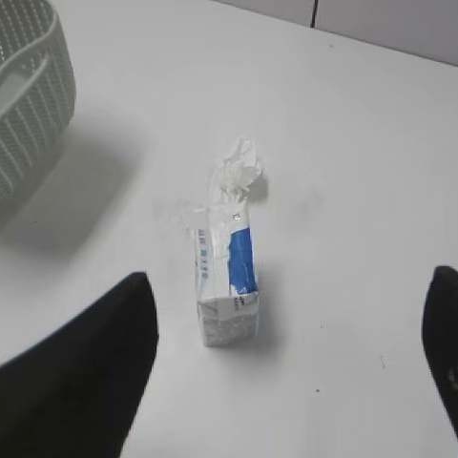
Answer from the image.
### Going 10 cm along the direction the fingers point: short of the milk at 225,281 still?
Yes.

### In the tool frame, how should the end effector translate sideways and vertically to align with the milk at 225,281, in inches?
Left by 1.5 in / down by 2.9 in.

